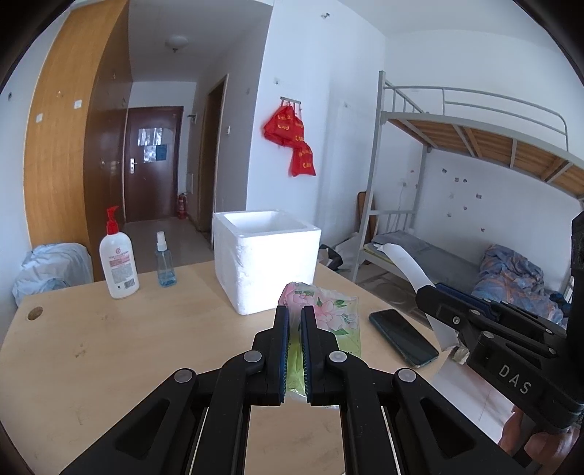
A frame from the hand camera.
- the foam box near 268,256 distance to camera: 393 mm.
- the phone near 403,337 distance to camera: 374 mm.
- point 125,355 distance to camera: 262 mm.
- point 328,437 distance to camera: 206 mm.
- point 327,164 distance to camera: 2016 mm.
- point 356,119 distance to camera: 1998 mm.
